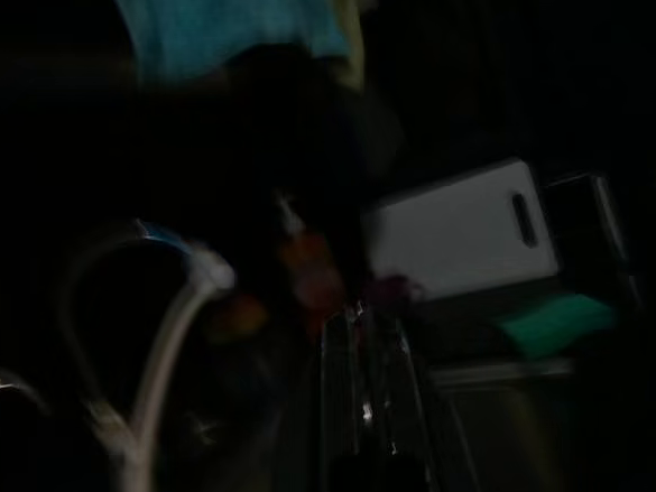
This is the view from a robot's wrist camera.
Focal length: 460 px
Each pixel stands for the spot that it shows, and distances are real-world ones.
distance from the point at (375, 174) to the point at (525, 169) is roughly 10 in
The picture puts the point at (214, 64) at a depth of 15 in.
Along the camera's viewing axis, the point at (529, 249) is 29 in out.
